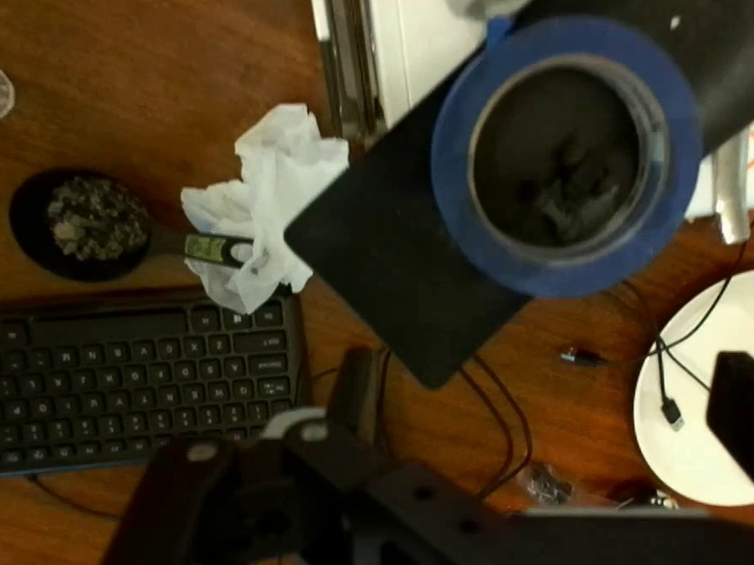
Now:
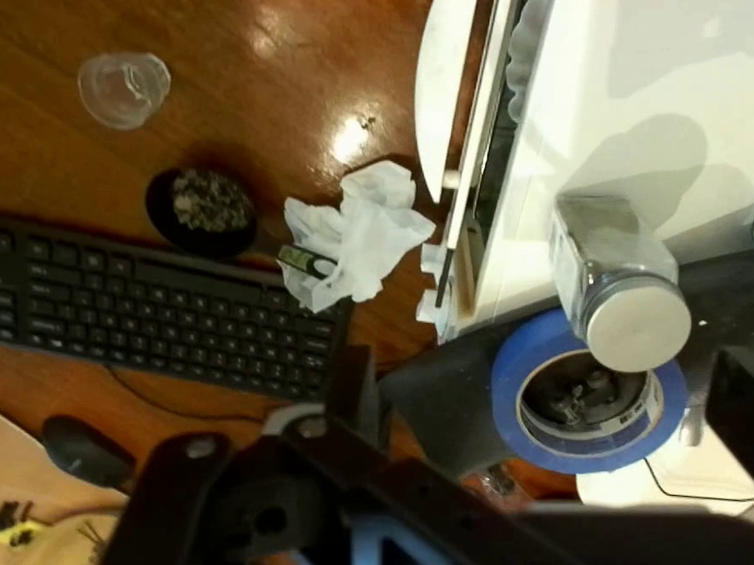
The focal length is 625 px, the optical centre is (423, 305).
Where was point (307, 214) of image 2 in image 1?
[207, 198]
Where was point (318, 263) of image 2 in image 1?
[235, 250]
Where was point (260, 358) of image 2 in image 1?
[208, 405]
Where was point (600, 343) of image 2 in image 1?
out of view
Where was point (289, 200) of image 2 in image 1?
[184, 191]
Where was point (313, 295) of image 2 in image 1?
[240, 292]
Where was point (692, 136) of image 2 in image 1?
out of view
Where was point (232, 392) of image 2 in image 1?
hidden
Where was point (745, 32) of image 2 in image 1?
out of view
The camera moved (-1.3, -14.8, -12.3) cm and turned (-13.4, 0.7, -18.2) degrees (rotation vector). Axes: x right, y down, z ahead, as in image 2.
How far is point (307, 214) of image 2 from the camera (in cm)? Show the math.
Match in image 1: (207, 198)
Lens distortion: small
With the camera's turn undone = (207, 198) rotated by (13.4, -0.7, 18.2) degrees = (252, -32)
Disparity in y = -32 − 214 = -246 px
Pixels from centre = -32 − 305 = -337 px
Depth = (focal length × move down − pixels from centre × move ahead) ÷ disparity = (625 × (-14.8) − (-337) × (-12.3)) ÷ (-246) = (-9250 − 4145.1) ÷ (-246) = -13395.1 ÷ (-246) = 54.5 cm
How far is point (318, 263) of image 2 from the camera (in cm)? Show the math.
Match in image 1: (235, 250)
Lens distortion: small
With the camera's turn undone = (235, 250) rotated by (13.4, -0.7, 18.2) degrees = (267, 36)
Disparity in y = 36 − 263 = -227 px
Pixels from centre = 36 − 305 = -269 px
Depth = (focal length × move down − pixels from centre × move ahead) ÷ disparity = (625 × (-14.8) − (-269) × (-12.3)) ÷ (-227) = (-9250 − 3308.7) ÷ (-227) = -12558.7 ÷ (-227) = 55.3 cm
